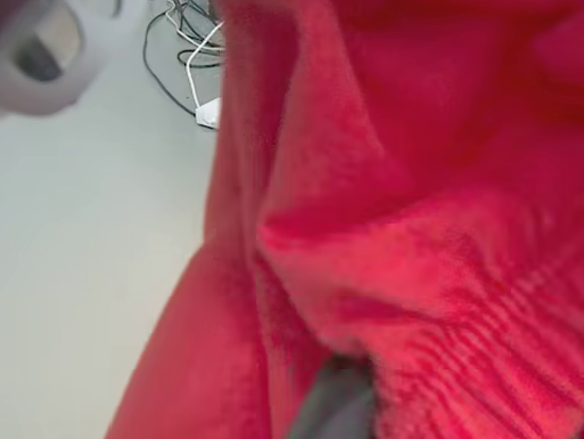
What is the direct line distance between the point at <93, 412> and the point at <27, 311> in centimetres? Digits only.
14
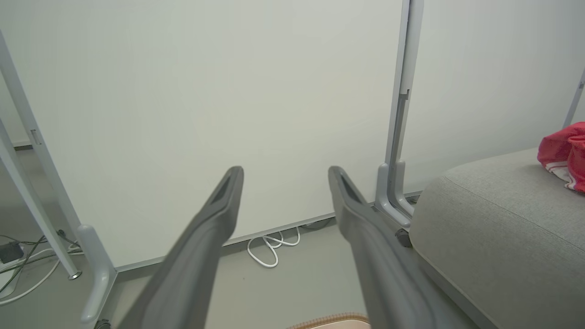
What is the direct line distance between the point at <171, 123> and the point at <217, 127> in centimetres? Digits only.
11
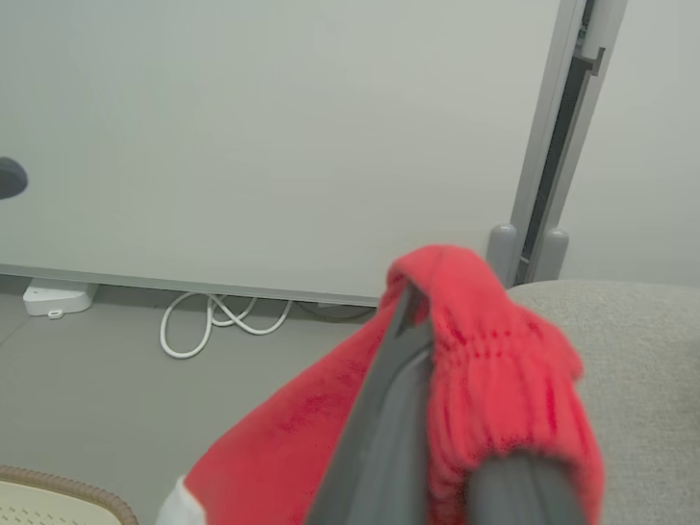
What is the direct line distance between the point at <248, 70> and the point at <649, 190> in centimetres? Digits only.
57
